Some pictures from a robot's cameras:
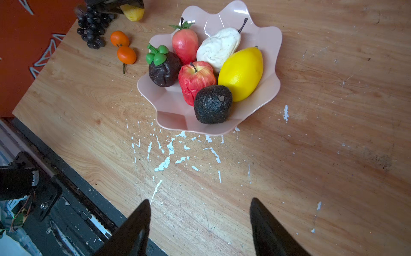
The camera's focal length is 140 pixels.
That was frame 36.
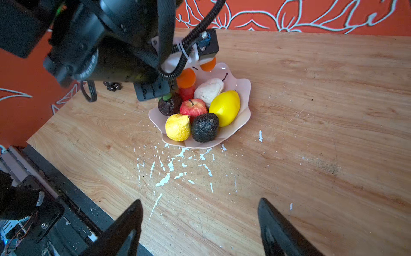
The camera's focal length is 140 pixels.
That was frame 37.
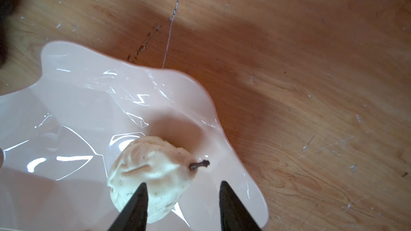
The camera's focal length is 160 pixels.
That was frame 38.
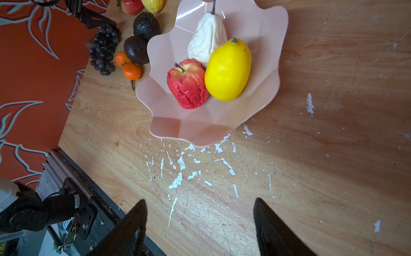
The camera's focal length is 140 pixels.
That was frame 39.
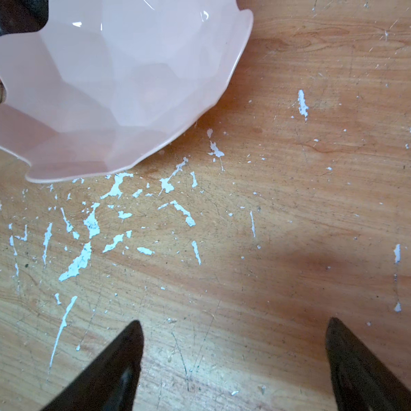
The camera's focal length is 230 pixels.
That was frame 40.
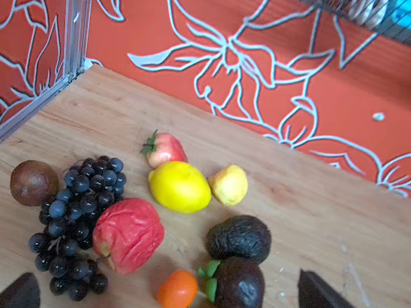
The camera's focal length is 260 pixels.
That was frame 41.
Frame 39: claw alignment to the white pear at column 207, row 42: Right by 1 centimeter, up by 9 centimeters
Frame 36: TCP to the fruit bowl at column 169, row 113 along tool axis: 18 centimeters
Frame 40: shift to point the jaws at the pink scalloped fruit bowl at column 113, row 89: Left by 13 centimeters, up by 7 centimeters
